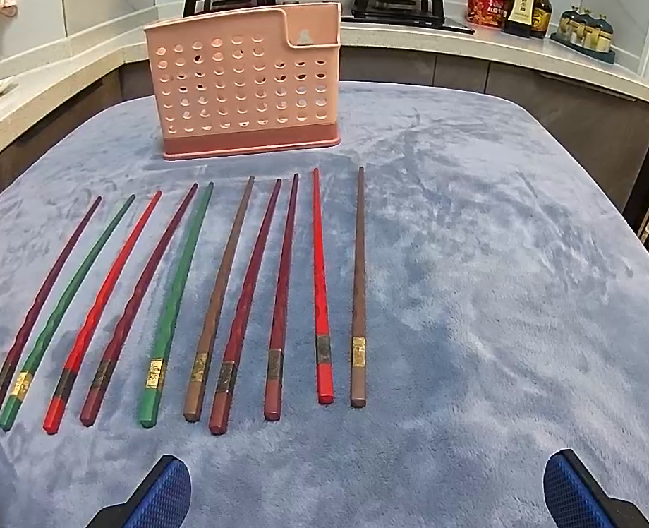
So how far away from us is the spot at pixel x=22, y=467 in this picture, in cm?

16.9 cm

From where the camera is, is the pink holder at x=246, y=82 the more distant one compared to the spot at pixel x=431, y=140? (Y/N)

N

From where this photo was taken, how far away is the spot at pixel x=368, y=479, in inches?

6.6 in

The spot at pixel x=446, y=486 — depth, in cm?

16.3 cm

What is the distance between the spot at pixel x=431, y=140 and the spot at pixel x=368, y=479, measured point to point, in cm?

37.2 cm

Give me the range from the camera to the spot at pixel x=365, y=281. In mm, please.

268 mm

